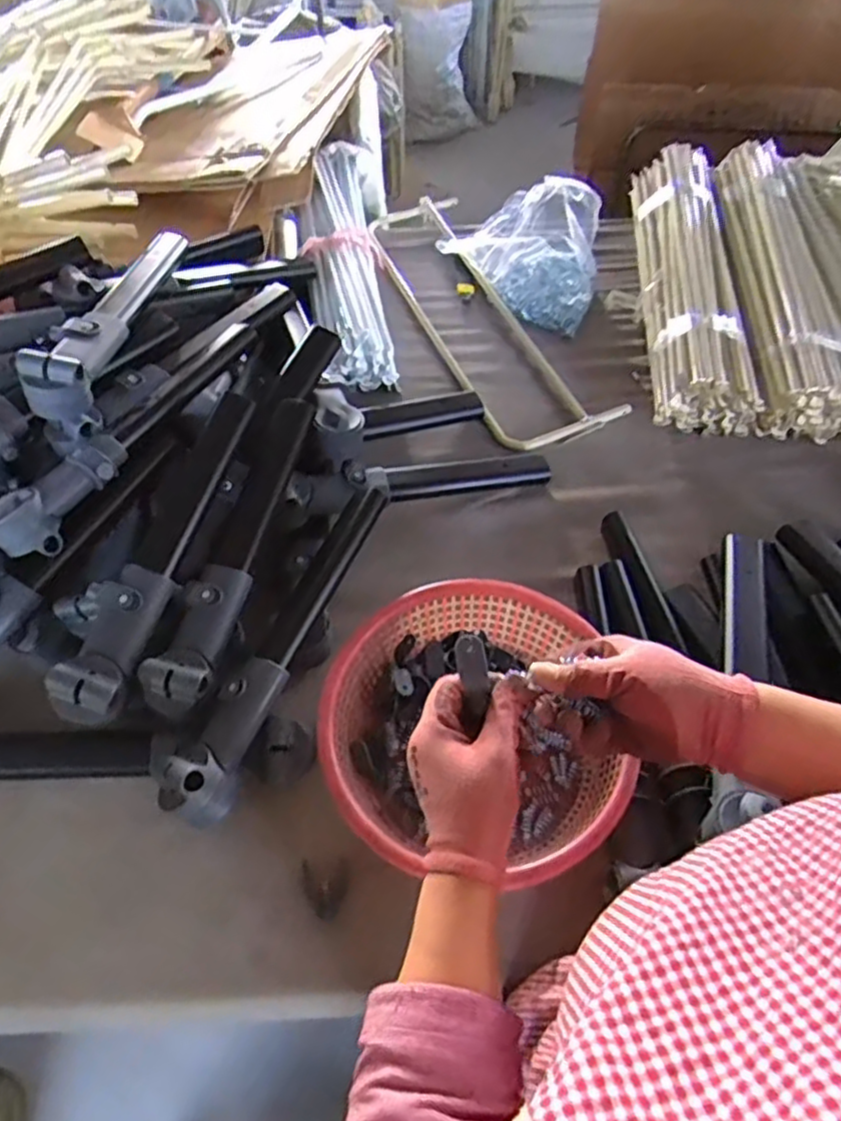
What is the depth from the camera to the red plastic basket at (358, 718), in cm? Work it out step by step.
Edges: (320, 761), (640, 763)
Physical size parallel to the image plane ~ 32.6 cm
Apparent size = sqrt((640 - 320)**2 + (763 - 761)**2) = 320 px
Focal length ~ 670 px
Depth = focal length * physical size / apparent size = 670 * 32.6 / 320 = 68.3 cm
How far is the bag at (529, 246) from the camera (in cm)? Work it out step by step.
Edges: (436, 247), (593, 247)
Physical size parallel to the image plane ~ 27.0 cm
Apparent size = 593 - 436 = 157 px
Depth = focal length * physical size / apparent size = 670 * 27.0 / 157 = 115.2 cm
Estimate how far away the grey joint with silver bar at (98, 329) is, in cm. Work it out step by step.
Edges: (169, 231), (63, 431)
Physical size parallel to the image plane ~ 28.9 cm
Apparent size = sqrt((169 - 63)**2 + (431 - 231)**2) = 226 px
Depth = focal length * physical size / apparent size = 670 * 28.9 / 226 = 85.7 cm
